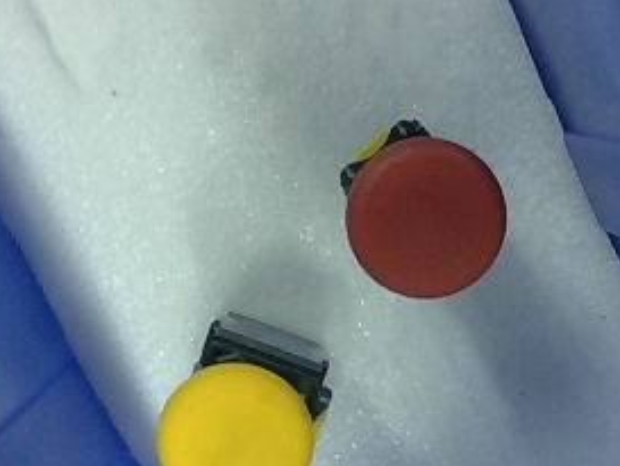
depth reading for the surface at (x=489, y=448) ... 33.1 cm
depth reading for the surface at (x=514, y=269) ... 32.5 cm
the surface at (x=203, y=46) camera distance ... 32.1 cm
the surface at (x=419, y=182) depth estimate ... 24.8 cm
